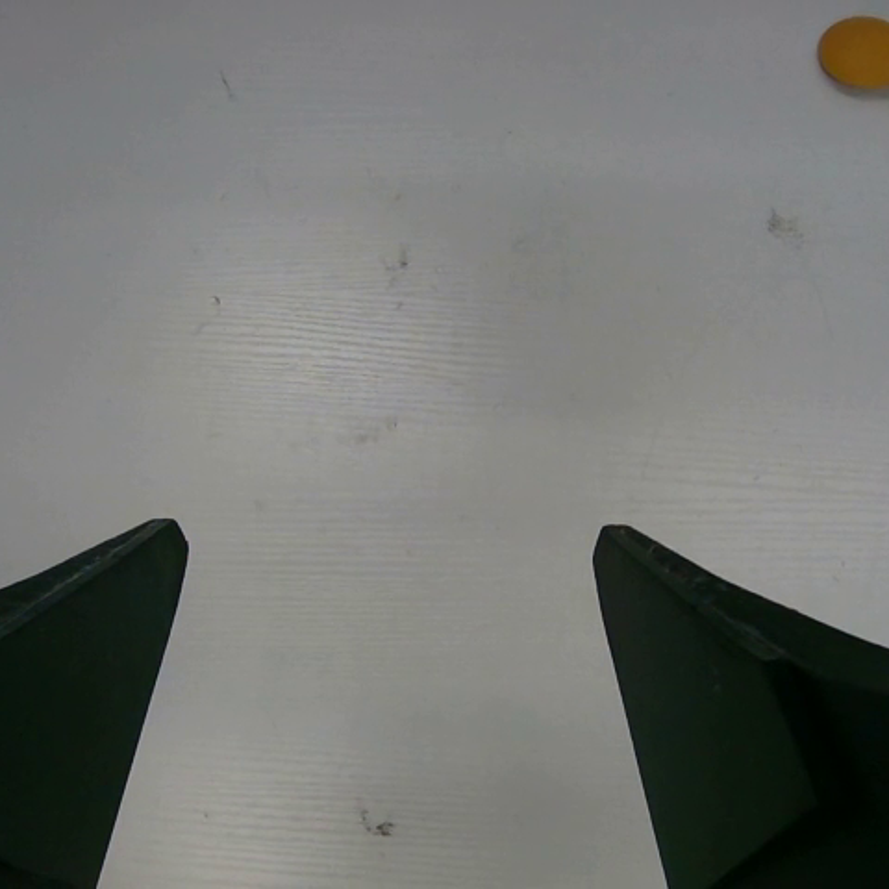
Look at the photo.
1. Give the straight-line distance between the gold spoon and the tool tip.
38.7 centimetres
